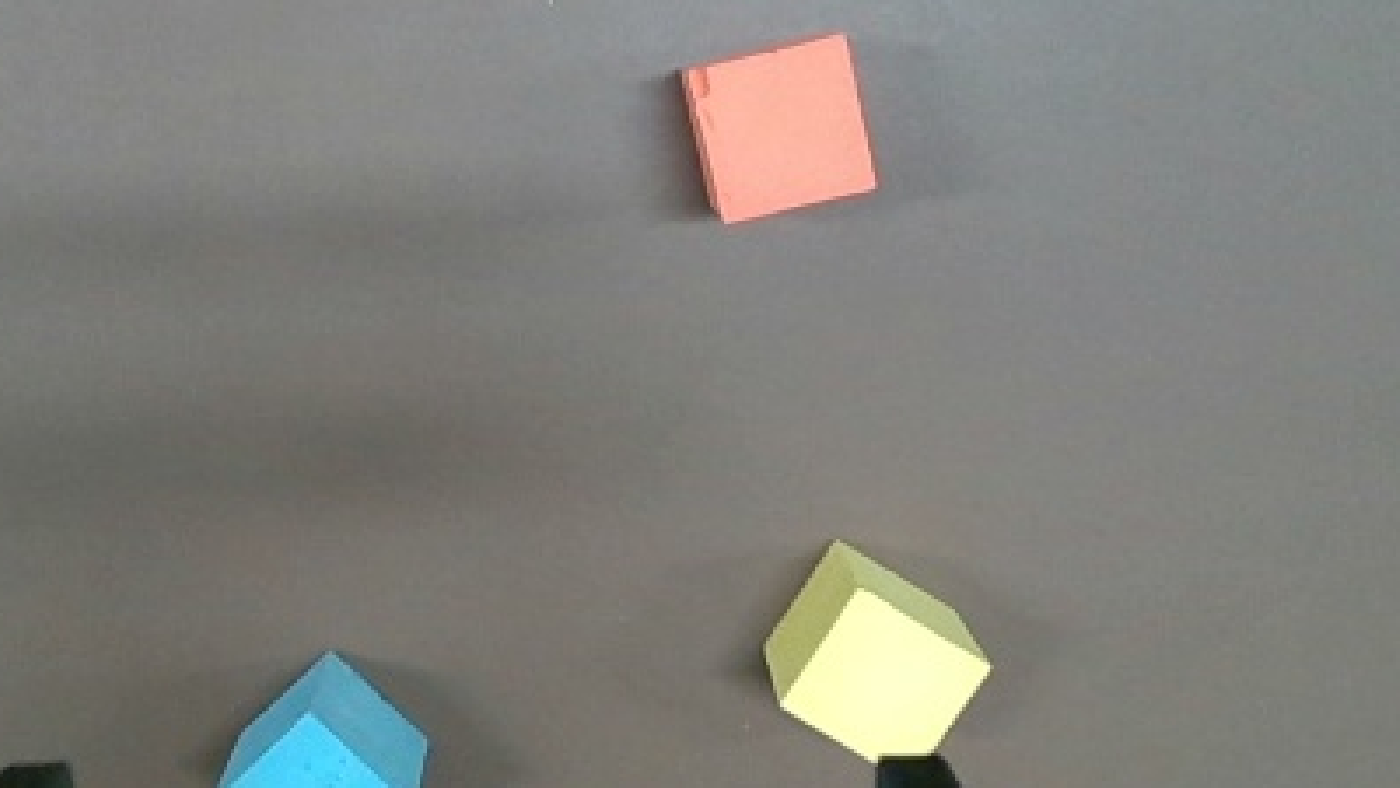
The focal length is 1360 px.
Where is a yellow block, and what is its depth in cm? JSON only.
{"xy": [869, 660], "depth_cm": 53.5}
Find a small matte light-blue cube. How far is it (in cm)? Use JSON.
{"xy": [327, 775], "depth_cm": 54.7}
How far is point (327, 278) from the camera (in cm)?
57.6
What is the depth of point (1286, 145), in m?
0.56
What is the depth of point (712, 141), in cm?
50.3
